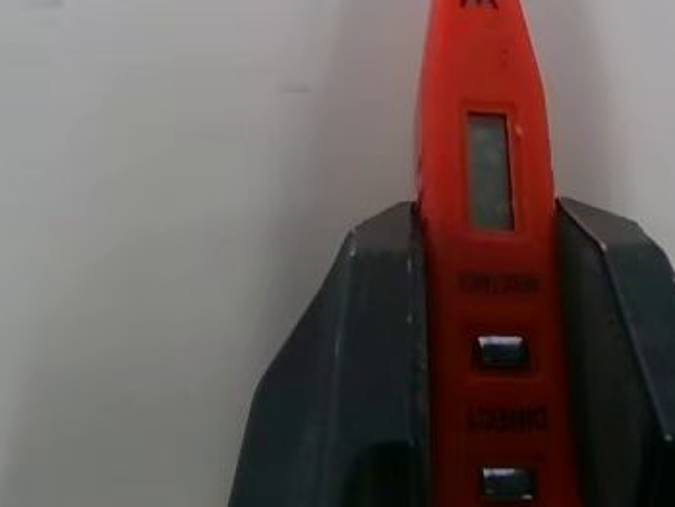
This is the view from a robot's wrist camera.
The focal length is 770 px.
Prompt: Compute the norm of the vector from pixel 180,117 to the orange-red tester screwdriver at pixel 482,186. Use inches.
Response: About 1.9 in.

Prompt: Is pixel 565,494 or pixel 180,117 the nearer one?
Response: Pixel 565,494.

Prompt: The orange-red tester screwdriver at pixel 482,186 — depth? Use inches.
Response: About 3.4 in.

